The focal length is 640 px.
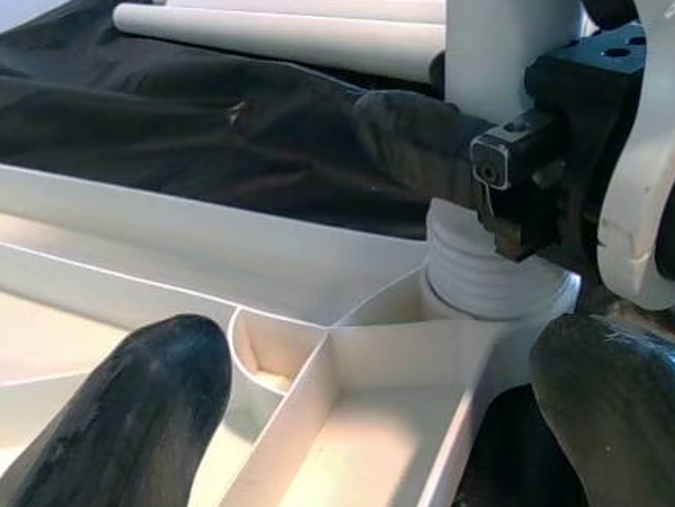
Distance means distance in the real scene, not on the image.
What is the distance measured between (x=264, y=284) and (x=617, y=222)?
17.6 cm

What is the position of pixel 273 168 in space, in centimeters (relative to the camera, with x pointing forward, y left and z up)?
(36.9, 3.7, 4.9)

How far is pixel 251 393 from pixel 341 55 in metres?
0.294

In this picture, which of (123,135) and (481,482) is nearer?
(481,482)

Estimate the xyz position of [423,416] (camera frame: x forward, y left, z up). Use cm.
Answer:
(22.1, -3.0, -5.7)

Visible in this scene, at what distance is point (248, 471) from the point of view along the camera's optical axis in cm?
18.9

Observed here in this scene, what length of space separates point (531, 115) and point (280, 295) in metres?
0.152

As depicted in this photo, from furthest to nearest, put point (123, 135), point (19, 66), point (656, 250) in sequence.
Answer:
1. point (19, 66)
2. point (123, 135)
3. point (656, 250)

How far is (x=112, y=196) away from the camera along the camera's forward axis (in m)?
0.325

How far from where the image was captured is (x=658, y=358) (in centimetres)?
7.7

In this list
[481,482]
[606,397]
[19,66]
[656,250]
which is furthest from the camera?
[19,66]

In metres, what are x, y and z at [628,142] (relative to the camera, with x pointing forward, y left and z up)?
(0.144, -0.065, 0.025)

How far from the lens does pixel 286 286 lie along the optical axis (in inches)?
11.31

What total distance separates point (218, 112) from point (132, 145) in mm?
60

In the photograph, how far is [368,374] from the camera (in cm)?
22.1

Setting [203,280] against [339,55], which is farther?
[339,55]

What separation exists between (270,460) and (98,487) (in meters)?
0.144

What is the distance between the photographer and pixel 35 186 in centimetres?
35.6

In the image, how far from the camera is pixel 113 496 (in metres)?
0.061

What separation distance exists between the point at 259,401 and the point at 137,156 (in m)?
0.245

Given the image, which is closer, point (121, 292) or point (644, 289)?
point (644, 289)

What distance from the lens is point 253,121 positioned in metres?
0.401

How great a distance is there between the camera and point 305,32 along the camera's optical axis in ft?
1.499
